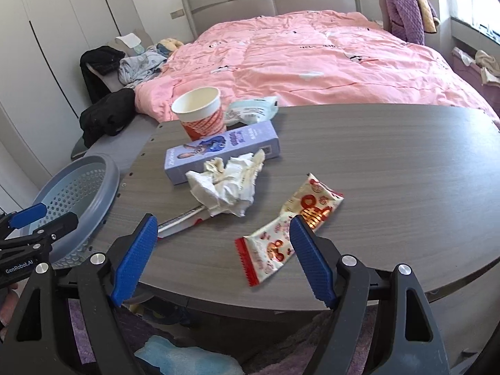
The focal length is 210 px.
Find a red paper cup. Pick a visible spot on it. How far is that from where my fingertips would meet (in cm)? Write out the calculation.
Where the fingertips would meet: pixel (226, 220), depth: about 12.9 cm
Red paper cup: pixel (199, 112), depth: about 26.3 cm
Forward = object depth - fingertip depth = 26.3 - 12.9 = 13.4 cm
Right of the fingertips: about -3.2 cm
Down from the fingertips: about -9.9 cm
Distance = sqrt(forward^2 + right^2 + down^2) = sqrt(13.4^2 + (-3.2)^2 + (-9.9)^2) = 17.0 cm
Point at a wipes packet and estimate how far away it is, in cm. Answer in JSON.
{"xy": [249, 112], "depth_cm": 31.4}
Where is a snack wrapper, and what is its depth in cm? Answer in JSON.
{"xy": [265, 250], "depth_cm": 16.6}
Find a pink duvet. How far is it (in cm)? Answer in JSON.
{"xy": [301, 57], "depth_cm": 74.2}
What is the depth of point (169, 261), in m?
0.205
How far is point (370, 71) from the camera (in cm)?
54.2
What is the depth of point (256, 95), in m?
0.625
